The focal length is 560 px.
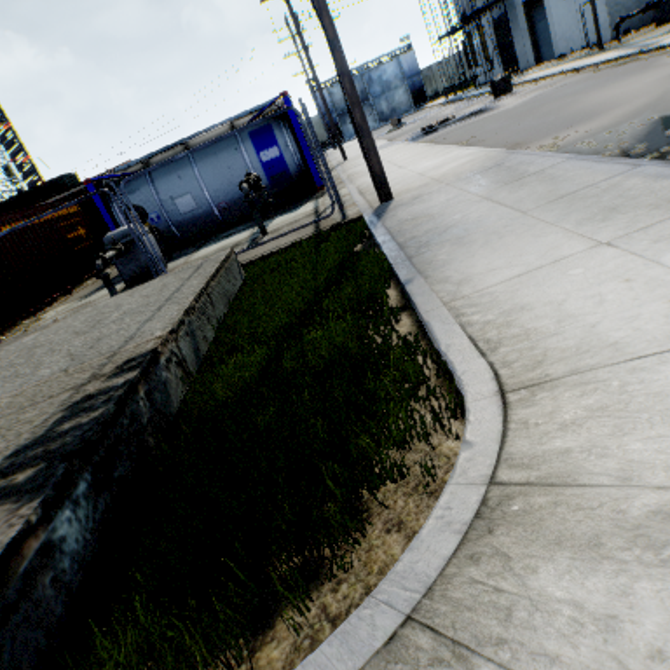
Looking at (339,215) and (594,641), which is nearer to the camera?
(594,641)

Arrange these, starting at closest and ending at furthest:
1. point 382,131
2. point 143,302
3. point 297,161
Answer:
point 143,302, point 297,161, point 382,131

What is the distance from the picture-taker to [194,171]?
58.9 ft

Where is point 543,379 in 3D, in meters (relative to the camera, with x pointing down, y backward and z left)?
(0.24, -2.96, -1.12)

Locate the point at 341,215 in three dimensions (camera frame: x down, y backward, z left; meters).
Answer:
(-2.37, -11.44, -0.13)

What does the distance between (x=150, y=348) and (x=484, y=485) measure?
3.46m

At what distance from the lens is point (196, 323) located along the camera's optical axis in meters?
6.12

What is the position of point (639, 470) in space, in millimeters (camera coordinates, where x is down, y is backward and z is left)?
(526, -2108, -1175)

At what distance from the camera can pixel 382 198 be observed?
1071 centimetres

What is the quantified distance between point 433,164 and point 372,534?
11619 millimetres

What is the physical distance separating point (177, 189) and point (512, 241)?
14780mm

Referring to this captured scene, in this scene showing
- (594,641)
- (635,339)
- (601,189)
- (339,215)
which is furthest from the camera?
(339,215)

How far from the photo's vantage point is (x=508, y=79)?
28.3 meters

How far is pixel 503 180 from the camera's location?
8.25 metres

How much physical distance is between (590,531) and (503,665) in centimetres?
60

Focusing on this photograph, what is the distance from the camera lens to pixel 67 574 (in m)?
2.74

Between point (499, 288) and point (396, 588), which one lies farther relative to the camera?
point (499, 288)

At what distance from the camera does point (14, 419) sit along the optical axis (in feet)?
14.8

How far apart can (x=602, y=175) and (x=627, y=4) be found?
29.0m

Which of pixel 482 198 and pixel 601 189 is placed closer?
pixel 601 189

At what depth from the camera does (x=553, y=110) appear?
15126 millimetres

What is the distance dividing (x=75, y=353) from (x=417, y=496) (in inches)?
185

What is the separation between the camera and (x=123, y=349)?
533 cm
